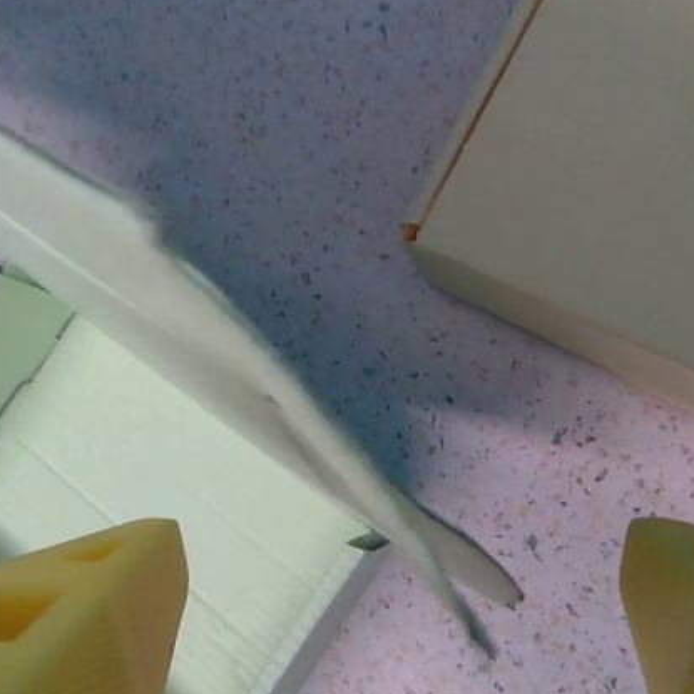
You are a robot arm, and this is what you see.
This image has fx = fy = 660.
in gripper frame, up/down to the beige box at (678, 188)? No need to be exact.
Up: 3 cm

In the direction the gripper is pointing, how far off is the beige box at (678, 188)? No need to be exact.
Around 9 cm

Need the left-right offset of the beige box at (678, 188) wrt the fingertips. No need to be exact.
Right: 7 cm

